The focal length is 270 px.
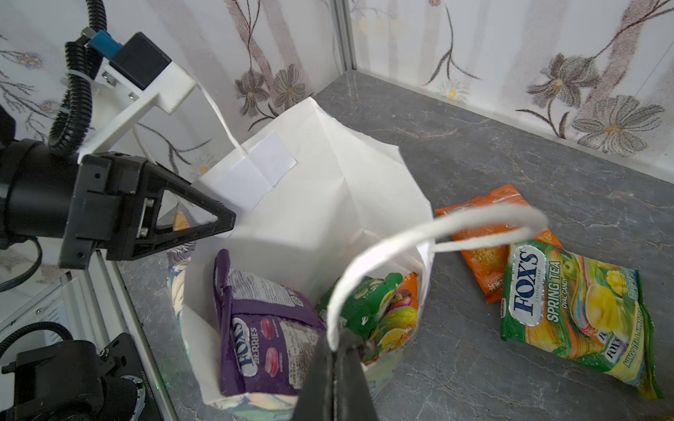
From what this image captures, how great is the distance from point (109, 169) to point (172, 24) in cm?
43.8

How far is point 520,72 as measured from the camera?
49.9 cm

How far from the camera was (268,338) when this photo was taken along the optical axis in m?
0.21

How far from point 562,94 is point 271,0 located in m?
0.59

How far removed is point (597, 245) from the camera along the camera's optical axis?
38.8 centimetres

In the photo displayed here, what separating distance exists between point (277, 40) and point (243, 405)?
0.66 m

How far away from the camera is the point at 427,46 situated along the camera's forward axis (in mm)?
593

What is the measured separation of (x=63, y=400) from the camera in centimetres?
28.0

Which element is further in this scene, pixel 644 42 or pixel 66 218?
pixel 644 42

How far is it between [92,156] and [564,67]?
635 mm

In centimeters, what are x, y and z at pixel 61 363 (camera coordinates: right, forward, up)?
(-29.6, 30.0, -15.2)

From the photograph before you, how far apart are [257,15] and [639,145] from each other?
28.82 inches

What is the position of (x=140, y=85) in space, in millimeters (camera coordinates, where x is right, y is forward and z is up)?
(-137, 184, 82)

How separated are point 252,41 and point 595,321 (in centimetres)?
71.0

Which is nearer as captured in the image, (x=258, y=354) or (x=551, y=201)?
(x=258, y=354)

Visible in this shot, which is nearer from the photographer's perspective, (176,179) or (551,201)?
(176,179)

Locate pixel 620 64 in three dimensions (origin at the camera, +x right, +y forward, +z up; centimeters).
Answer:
(42.7, 40.1, 20.7)

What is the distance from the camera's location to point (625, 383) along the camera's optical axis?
31.0 centimetres

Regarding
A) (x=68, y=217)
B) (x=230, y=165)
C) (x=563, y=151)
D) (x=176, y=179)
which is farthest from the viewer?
(x=563, y=151)

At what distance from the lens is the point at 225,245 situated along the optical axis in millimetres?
257

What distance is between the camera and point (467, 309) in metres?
0.38

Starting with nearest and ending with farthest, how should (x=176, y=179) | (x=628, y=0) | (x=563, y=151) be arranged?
1. (x=176, y=179)
2. (x=628, y=0)
3. (x=563, y=151)

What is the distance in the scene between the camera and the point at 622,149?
1.524 ft
